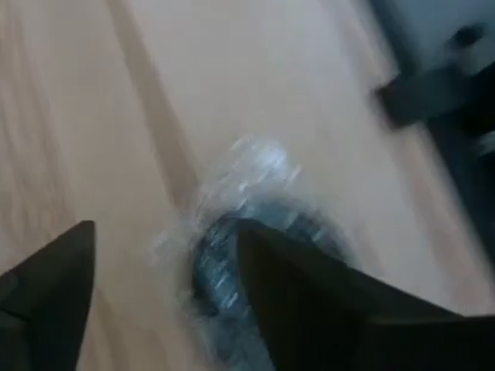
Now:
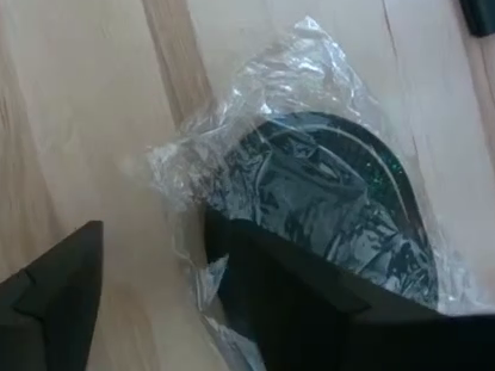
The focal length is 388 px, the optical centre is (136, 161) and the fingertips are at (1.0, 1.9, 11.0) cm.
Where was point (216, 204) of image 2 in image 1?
[202, 269]
